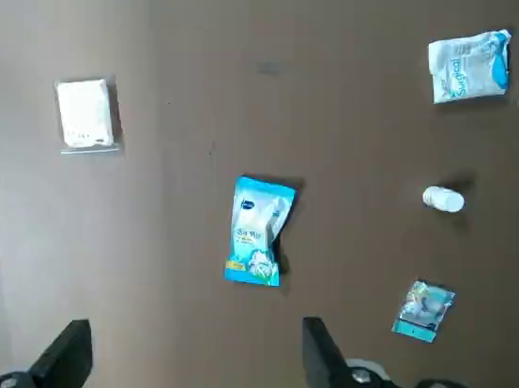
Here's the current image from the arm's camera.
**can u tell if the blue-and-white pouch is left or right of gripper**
Right

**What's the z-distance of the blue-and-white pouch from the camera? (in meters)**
About 0.589 meters

